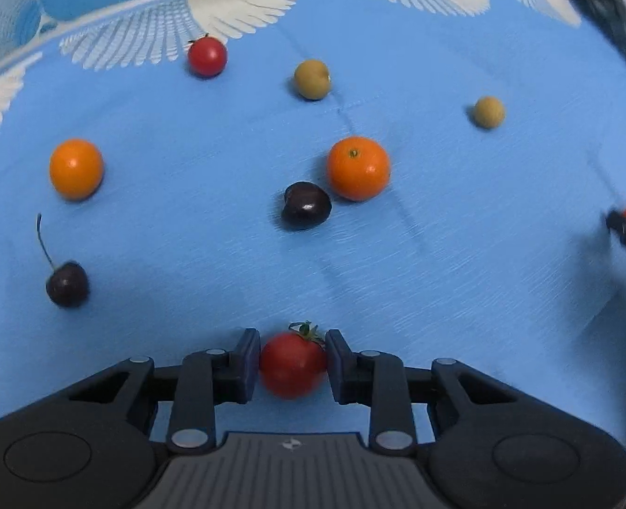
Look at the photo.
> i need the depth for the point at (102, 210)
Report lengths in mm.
Roughly 181 millimeters.
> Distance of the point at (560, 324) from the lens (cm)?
Roughly 17 centimeters.
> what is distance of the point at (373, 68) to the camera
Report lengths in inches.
Roughly 10 inches.
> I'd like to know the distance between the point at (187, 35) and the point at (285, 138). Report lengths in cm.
Roughly 15 centimeters.
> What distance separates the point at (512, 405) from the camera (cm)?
Roughly 7 centimeters.
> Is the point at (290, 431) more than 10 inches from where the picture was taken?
No.
